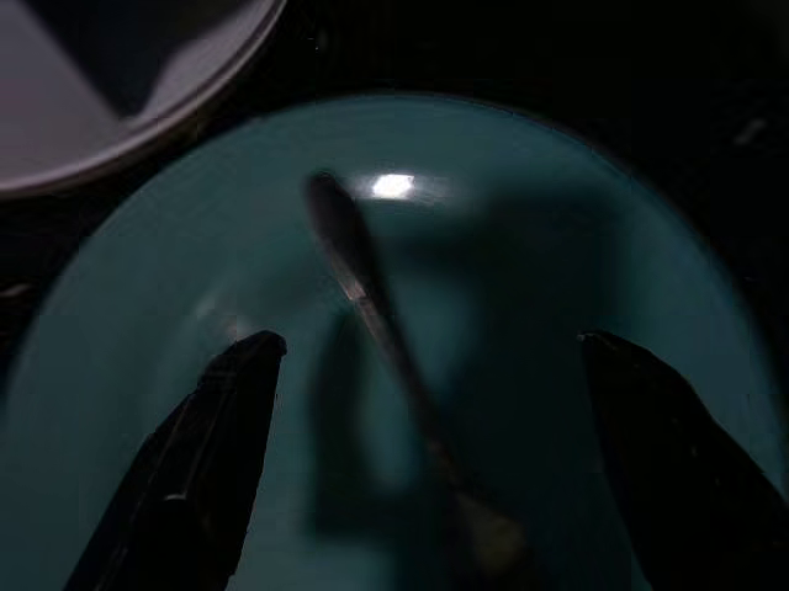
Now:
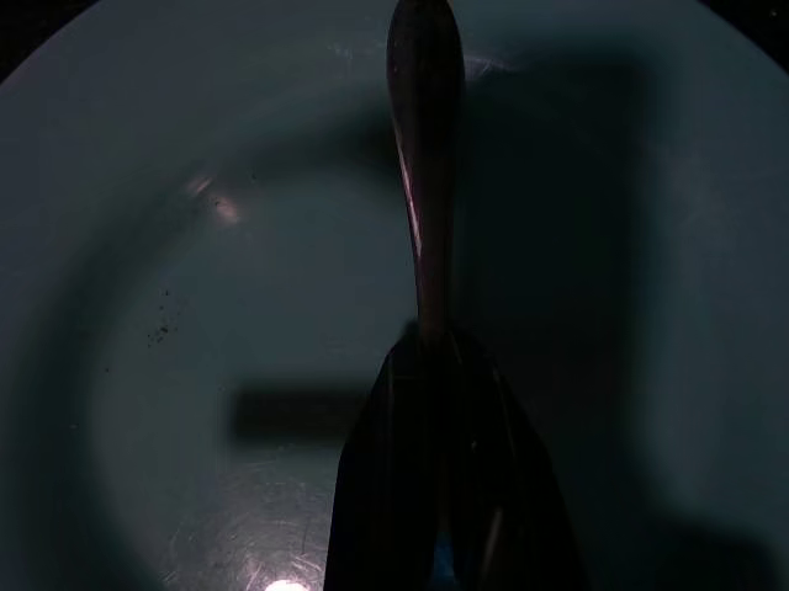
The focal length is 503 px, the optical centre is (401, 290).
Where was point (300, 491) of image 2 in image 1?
[322, 565]
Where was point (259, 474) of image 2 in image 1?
[291, 554]
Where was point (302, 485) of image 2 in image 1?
[324, 559]
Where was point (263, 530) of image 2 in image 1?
out of view
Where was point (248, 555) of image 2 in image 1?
out of view
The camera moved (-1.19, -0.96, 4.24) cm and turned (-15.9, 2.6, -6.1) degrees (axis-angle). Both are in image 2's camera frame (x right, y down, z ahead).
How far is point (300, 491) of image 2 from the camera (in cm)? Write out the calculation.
In image 1: (322, 565)
Lens distortion: small
Corrected for the turn = (322, 565) rotated by (15.9, -2.6, 6.1) degrees = (288, 396)
Disparity in y = 396 - 491 = -95 px
Pixels from centre = 396 - 290 = 106 px
Depth = (focal length * move down - pixels from centre * move ahead) / disparity = (503 * (-0.96) - 106 * 4.24) / (-95) = (-482.88 - 449.44) / (-95) = -932.32 / (-95) = 9.8 cm
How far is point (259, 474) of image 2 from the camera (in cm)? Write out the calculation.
In image 1: (291, 554)
Lens distortion: small
Corrected for the turn = (291, 554) rotated by (15.9, -2.6, 6.1) degrees = (260, 384)
Disparity in y = 384 - 474 = -90 px
Pixels from centre = 384 - 290 = 94 px
Depth = (focal length * move down - pixels from centre * move ahead) / disparity = (503 * (-0.96) - 94 * 4.24) / (-90) = (-482.88 - 398.56) / (-90) = -881.44 / (-90) = 9.8 cm
